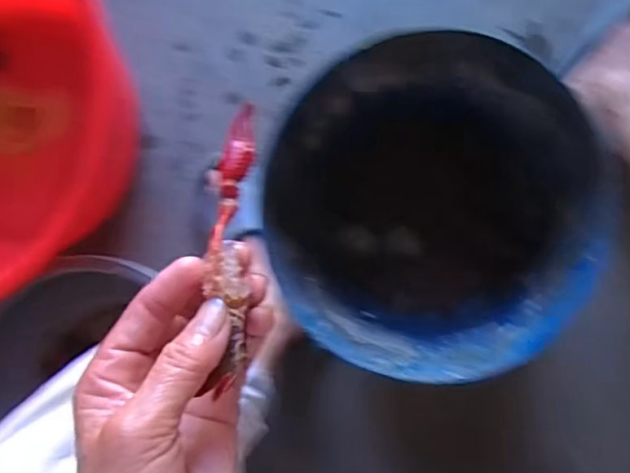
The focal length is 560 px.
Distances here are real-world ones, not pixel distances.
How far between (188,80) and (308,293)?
0.380 m

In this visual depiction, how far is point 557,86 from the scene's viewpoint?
37.2 centimetres

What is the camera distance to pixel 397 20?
66.4cm

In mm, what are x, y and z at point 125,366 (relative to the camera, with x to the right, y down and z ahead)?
(-84, 58, 255)

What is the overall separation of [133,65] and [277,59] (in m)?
0.185

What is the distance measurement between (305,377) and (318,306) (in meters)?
0.240

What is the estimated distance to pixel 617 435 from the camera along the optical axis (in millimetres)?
605

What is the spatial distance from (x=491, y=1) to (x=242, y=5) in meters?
0.310

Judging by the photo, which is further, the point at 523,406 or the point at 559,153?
the point at 523,406

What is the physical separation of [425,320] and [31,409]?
372 millimetres

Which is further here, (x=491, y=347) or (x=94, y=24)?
(x=94, y=24)

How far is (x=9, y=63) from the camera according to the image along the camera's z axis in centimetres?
74.5

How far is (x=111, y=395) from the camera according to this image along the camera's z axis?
0.810 feet

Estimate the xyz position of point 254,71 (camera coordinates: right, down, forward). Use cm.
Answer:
(-7.5, -20.9, 70.3)

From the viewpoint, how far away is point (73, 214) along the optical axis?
0.587 meters

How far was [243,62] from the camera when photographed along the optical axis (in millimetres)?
709

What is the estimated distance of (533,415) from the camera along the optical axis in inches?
24.58

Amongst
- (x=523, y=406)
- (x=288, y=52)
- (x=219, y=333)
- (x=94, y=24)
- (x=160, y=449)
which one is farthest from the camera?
(x=288, y=52)

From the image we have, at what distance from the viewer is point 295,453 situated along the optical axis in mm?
659

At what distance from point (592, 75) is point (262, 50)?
0.390m

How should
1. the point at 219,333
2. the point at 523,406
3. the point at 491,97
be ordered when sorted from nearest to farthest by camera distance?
1. the point at 219,333
2. the point at 491,97
3. the point at 523,406

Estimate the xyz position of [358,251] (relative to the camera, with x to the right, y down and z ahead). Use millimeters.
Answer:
(50, 17, 630)
